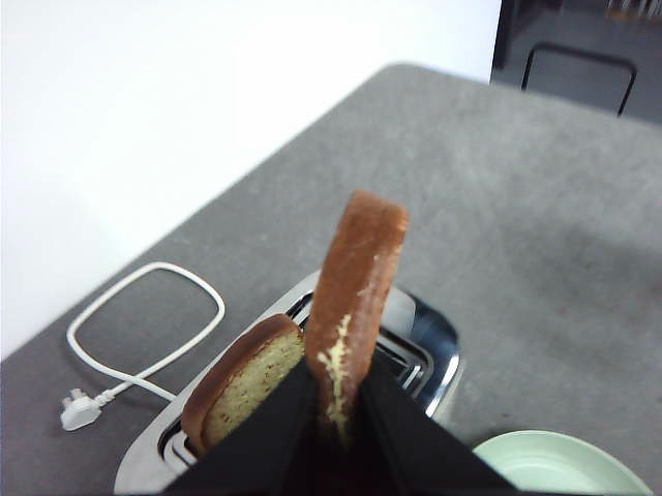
> Camera-to-spot at pixel (401, 339) range? Give it in metres. Round it. Just the number.
0.36
> Camera distance of the spot at pixel (163, 416)? Give it in metres. Round it. Just the number.
0.33
> More than 0.4m between the camera and the spot at pixel (640, 253)?
Yes
> Of the two, the spot at pixel (208, 316) and the spot at pixel (322, 31), which is closest to the camera?
spot at pixel (208, 316)
